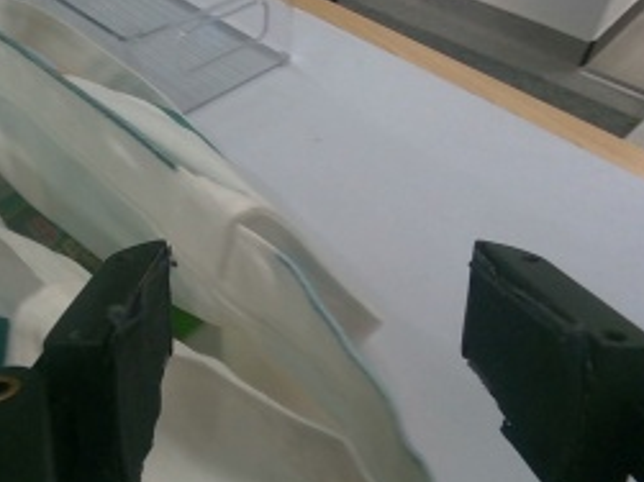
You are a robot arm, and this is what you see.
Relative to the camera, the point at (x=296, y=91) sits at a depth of 18 in.
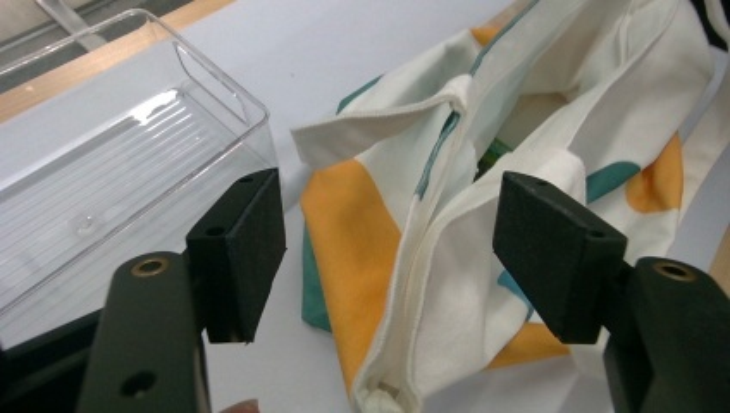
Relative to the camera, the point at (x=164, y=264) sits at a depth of 3 in.
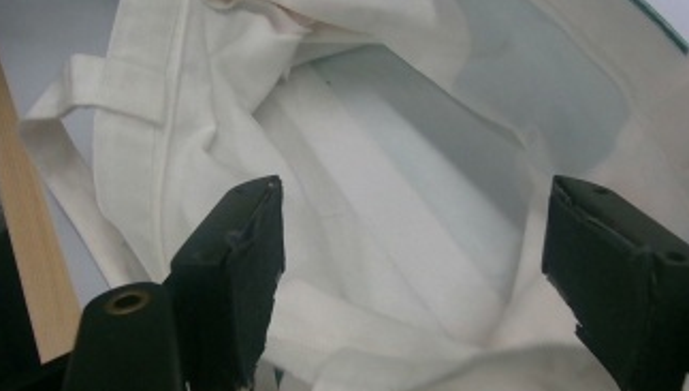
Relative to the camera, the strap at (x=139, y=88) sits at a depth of 9 in.
